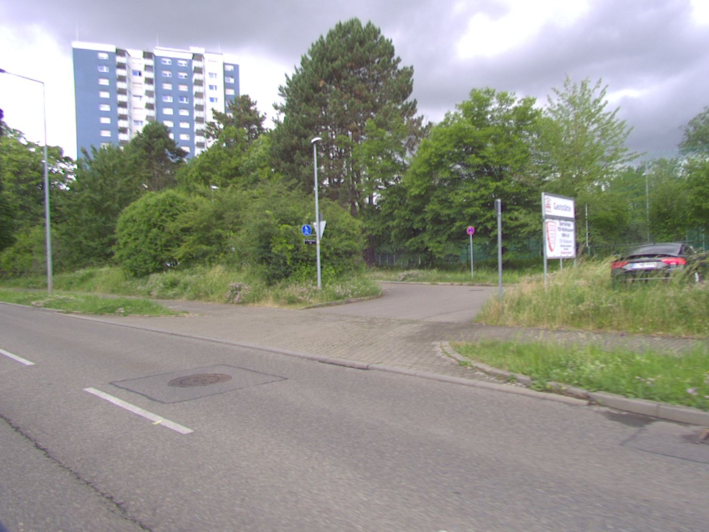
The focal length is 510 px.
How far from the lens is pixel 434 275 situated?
29496 mm

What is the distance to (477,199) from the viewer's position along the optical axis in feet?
94.1

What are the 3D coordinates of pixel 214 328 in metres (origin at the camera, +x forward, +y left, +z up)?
(13.73, 3.68, -1.60)

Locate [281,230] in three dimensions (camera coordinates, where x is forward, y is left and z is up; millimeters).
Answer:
(19874, 2790, 1321)

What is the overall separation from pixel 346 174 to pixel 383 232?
6.40m

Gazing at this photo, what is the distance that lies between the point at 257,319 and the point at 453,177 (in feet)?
72.0

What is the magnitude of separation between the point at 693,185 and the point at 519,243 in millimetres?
8766

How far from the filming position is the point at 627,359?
663 cm

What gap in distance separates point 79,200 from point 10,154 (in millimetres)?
12712

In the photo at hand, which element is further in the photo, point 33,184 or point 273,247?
point 33,184

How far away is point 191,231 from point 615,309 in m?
24.6

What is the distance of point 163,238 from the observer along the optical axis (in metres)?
28.7

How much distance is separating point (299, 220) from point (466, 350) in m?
13.9

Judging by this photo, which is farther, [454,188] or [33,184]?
[33,184]

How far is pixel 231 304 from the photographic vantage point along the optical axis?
2129 cm

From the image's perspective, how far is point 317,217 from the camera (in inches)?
777

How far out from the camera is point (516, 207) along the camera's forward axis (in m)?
28.0

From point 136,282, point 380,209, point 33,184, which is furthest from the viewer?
point 33,184

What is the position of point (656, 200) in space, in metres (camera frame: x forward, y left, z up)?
(25.61, -15.80, 3.36)

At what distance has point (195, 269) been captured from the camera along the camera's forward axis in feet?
86.9

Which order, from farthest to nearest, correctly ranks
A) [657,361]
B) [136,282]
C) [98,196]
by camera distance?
1. [98,196]
2. [136,282]
3. [657,361]

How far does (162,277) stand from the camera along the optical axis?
2719cm
